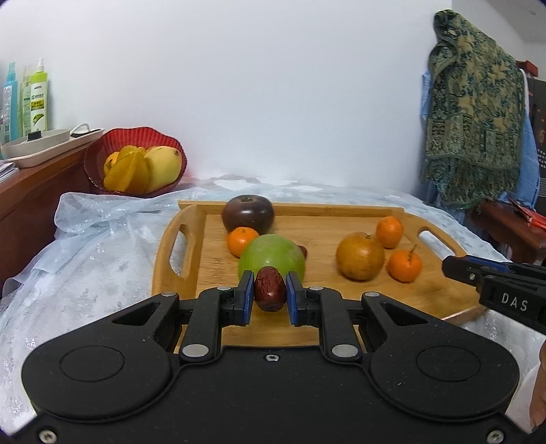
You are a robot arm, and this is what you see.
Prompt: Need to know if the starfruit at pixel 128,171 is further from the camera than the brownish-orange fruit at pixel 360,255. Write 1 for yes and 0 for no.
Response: 1

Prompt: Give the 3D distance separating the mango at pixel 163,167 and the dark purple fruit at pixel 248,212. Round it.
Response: approximately 23 cm

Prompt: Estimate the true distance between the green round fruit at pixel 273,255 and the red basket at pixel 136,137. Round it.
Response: approximately 49 cm

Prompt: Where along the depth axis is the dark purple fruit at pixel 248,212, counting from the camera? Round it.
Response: approximately 30 cm

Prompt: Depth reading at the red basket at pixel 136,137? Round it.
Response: approximately 51 cm

